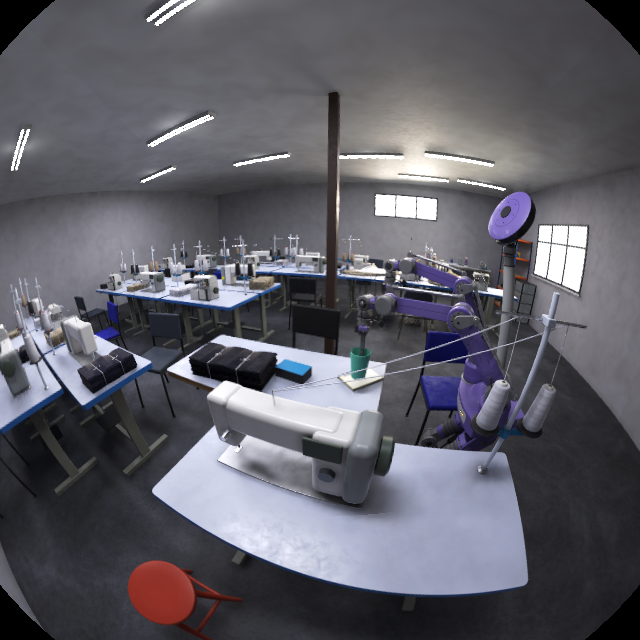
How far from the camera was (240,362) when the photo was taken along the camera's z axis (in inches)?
48.25

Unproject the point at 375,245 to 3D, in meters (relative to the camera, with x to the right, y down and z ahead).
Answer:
(1.629, -2.186, 7.008)

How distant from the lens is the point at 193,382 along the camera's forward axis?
1.213 metres

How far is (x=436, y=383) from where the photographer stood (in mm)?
1669

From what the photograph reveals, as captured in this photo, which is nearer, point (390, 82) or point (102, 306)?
point (390, 82)

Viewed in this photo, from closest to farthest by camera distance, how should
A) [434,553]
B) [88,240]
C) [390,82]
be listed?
[434,553], [390,82], [88,240]

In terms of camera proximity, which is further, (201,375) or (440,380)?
(440,380)

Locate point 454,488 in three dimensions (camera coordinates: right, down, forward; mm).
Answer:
(450, 564, 620)

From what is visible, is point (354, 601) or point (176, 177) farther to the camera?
point (176, 177)

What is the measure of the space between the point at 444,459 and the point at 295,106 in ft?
10.733

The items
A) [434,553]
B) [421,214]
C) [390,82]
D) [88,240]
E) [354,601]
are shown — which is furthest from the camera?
[421,214]

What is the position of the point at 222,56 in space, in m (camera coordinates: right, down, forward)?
(-0.739, -1.998, 1.026)

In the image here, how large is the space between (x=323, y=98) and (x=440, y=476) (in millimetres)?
3124

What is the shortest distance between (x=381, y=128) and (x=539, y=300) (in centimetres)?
447.9

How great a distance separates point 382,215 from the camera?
260.64 inches

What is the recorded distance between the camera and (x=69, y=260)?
3.494m

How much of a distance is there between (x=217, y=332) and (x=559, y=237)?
20.768 ft

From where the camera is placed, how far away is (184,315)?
3034mm

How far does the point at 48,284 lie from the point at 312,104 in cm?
607.0

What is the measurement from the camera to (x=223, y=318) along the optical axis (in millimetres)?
4278

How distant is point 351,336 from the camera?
3.646 m

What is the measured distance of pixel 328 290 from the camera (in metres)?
2.490

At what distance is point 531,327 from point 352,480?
5648 millimetres
